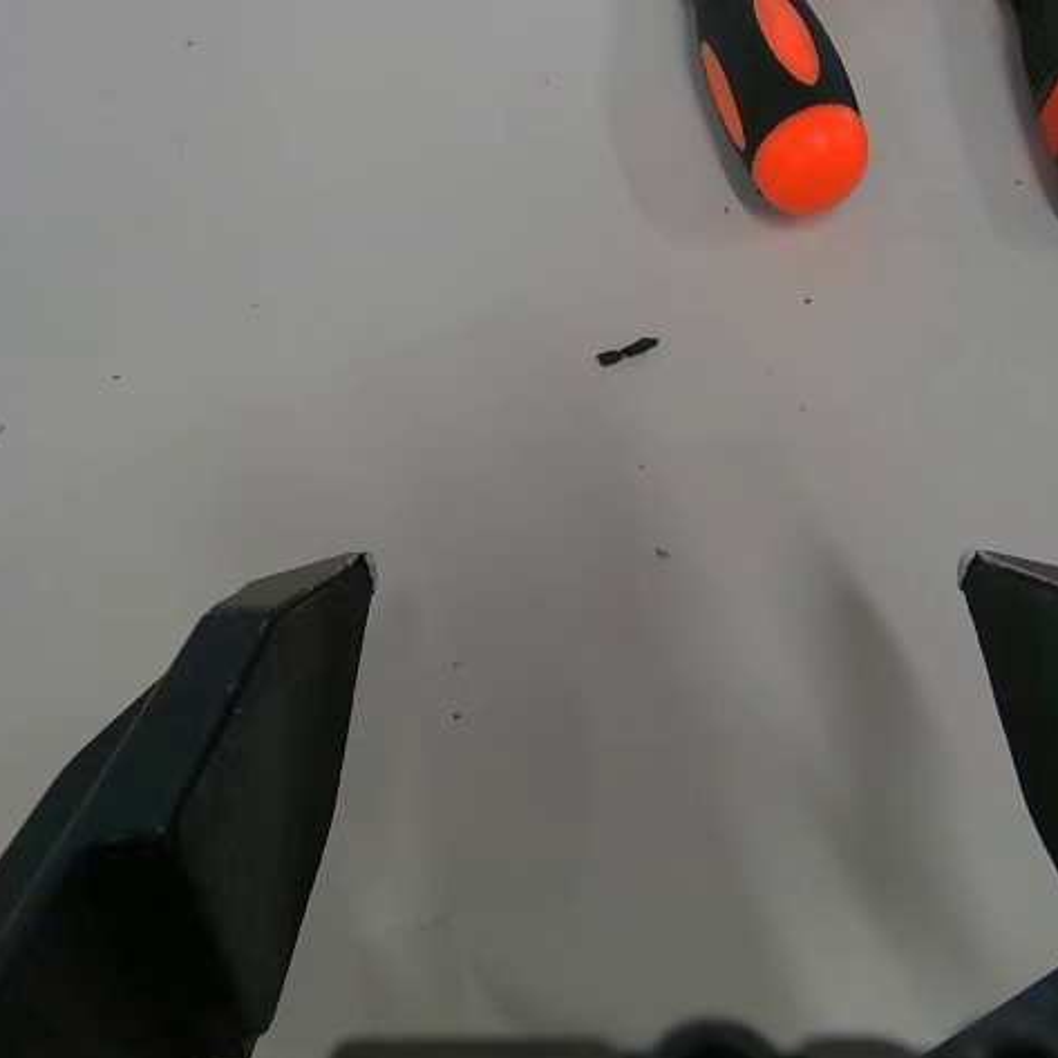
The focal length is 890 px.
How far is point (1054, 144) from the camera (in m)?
0.17
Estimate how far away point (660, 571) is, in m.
0.14
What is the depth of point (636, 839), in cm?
12.6
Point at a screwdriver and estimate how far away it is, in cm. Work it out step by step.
Position in the image: (781, 88)
Edge pixels: (721, 118), (846, 76)
Apparent size = sqrt((846 - 721)**2 + (118 - 76)**2) = 132 px
Actual size ~ 2.3 cm
Distance from the camera = focal length * actual size / apparent size = 890 * 2.3 / 132 = 15.5 cm
